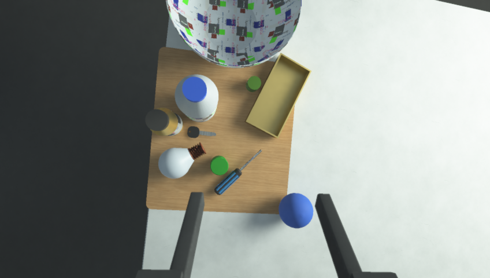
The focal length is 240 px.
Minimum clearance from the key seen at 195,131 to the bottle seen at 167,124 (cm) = 1.0 centimeters
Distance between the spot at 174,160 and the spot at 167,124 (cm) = 9.9 centimeters
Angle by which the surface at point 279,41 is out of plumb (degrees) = 26 deg
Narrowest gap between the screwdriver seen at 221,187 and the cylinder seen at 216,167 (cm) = 1.1 centimeters
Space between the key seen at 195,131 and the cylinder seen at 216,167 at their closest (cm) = 4.0 centimeters
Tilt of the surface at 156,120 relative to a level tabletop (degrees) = 0 deg
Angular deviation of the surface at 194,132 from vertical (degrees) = 90 deg
